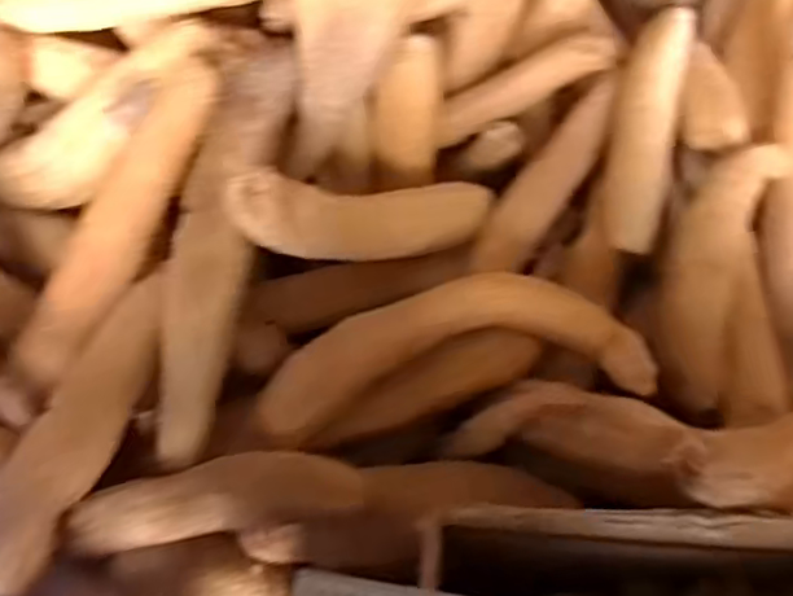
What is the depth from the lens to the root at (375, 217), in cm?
77.0
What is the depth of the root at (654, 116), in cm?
85.0
